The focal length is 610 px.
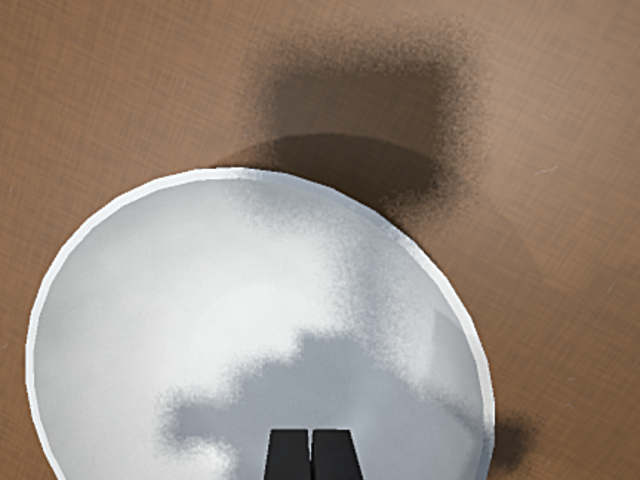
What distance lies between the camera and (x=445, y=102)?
202 millimetres

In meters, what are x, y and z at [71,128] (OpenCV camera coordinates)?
(-0.093, -0.042, 0.224)

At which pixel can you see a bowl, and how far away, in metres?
[246, 351], 0.226 metres

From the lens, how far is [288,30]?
20.5 centimetres

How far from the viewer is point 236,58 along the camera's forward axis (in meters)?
0.21

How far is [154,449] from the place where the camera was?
0.23 m

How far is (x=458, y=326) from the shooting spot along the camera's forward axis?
175 millimetres

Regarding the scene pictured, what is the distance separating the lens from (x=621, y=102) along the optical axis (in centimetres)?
19.4

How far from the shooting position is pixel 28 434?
0.839 ft

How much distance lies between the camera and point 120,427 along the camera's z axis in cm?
22.4
